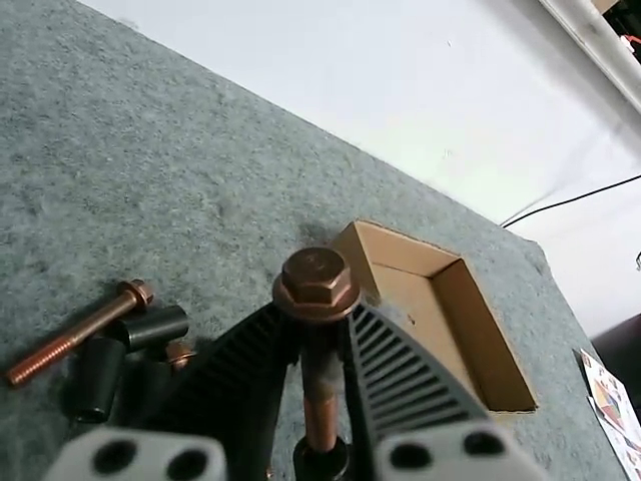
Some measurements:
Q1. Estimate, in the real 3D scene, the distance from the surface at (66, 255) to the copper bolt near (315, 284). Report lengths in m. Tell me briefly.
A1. Somewhere around 0.171m.

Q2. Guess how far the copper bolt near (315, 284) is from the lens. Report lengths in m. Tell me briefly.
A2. Close to 0.107m.

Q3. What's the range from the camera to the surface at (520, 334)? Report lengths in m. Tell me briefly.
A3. Around 0.487m.

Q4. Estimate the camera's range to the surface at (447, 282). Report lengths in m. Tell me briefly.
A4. 0.427m from the camera.

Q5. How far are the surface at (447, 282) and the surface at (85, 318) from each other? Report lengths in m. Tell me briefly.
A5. I'd say 0.317m.

